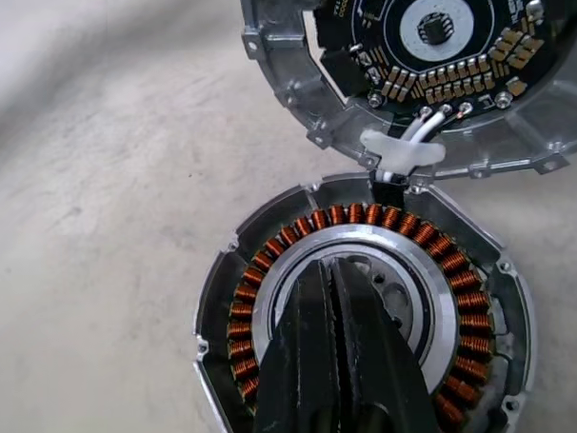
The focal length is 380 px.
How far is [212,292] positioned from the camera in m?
0.120

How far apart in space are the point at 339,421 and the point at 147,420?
0.099m

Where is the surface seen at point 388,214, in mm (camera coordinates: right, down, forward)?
(32, -1, 120)

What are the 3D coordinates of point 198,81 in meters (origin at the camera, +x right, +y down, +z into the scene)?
(-0.056, -0.084, 0.232)

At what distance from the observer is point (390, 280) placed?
0.345ft

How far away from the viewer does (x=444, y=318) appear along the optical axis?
10.1 centimetres

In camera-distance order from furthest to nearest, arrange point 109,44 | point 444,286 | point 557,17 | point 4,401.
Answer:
point 109,44
point 4,401
point 444,286
point 557,17

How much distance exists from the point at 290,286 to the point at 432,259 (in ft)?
0.140

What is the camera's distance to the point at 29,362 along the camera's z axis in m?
0.157

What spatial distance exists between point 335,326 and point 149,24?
0.293 metres

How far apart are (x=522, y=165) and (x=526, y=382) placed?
0.054 metres

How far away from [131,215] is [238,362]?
0.108 m

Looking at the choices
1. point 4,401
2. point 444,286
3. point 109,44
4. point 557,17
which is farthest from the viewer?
point 109,44

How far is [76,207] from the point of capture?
0.664ft

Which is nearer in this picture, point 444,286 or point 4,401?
point 444,286

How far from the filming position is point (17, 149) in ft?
0.814

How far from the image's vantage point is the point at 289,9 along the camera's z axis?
0.304ft

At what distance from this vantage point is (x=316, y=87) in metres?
0.106

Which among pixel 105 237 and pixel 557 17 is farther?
pixel 105 237

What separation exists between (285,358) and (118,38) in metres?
0.306

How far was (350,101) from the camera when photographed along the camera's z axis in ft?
0.356

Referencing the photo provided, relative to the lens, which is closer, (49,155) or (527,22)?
(527,22)

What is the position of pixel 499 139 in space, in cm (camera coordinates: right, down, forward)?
(5.5, -2.0, 9.8)
